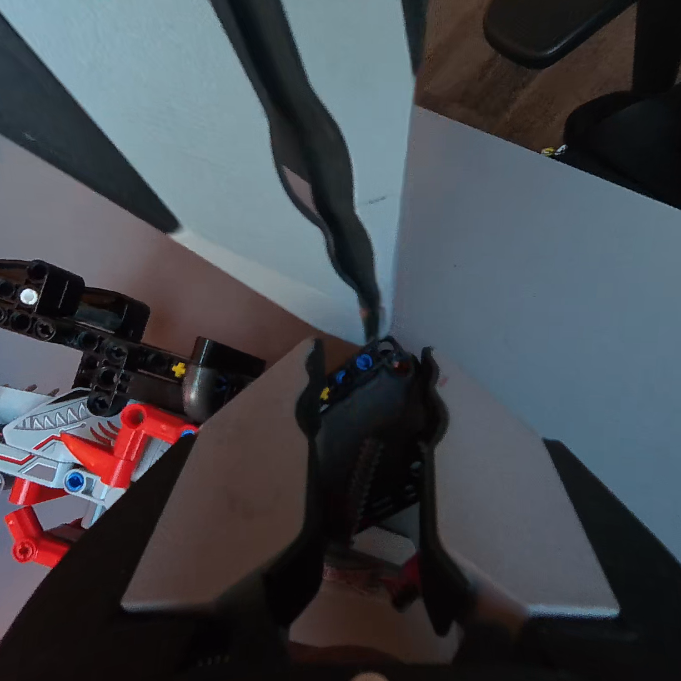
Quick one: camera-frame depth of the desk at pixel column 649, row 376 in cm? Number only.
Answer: 15.1
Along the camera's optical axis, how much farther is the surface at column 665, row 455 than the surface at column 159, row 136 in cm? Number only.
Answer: 6.2
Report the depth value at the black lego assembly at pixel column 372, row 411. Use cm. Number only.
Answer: 13.7
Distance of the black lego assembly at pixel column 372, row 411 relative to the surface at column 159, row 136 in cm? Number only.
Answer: 9.0
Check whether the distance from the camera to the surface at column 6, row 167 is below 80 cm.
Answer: yep
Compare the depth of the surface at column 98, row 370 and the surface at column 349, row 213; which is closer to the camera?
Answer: surface at column 349, row 213
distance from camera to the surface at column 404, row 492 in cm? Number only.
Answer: 13.5
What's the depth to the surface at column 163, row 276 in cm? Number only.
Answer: 26.2
